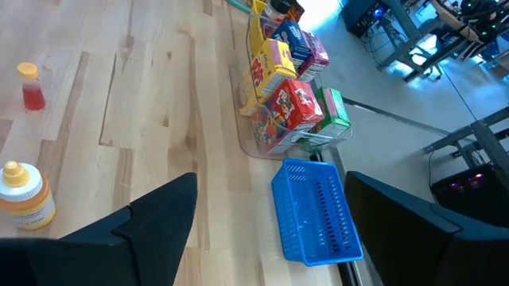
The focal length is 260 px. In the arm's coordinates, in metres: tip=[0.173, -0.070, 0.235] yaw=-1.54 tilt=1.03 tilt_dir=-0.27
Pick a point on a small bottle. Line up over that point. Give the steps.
Small bottle: pixel (34, 100)
Going straight down, the gripper lands at: (164, 270)
Offset right in the image: about -0.187 m
Offset up in the image: about 0.166 m
Image right, in the arm's axes = (cos(yaw), sin(yaw)) = (cos(-1.54), sin(-1.54)) = (0.031, -1.000)
Image up, in the arm's axes = (-sin(yaw), cos(yaw)) = (1.000, 0.031)
Move = offset right * image right + offset up * image up = -0.187 * (0.031, -1.000) + 0.166 * (1.000, 0.031) = (0.160, 0.192) m
Goal = tip + move = (0.173, -0.070) + (0.160, 0.192) = (0.333, 0.122) m
Distance to move = sqrt(0.160^2 + 0.192^2) = 0.250 m
Lined up already (within 0.02 m)? 0.250 >= 0.02, so no
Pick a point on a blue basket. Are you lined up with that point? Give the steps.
Blue basket: pixel (320, 242)
Going straight down, the gripper lands at: (164, 270)
Offset right in the image: about 0.240 m
Offset up in the image: about 0.058 m
Image right, in the arm's axes = (cos(yaw), sin(yaw)) = (cos(-1.54), sin(-1.54)) = (0.031, -1.000)
Image up, in the arm's axes = (-sin(yaw), cos(yaw)) = (1.000, 0.031)
Move = offset right * image right + offset up * image up = 0.240 * (0.031, -1.000) + 0.058 * (1.000, 0.031) = (0.065, -0.238) m
Goal = tip + move = (0.173, -0.070) + (0.065, -0.238) = (0.238, -0.308) m
Distance to move = sqrt(0.065^2 + (-0.238)^2) = 0.247 m
Lined up (within 0.02 m)? 0.247 >= 0.02, so no
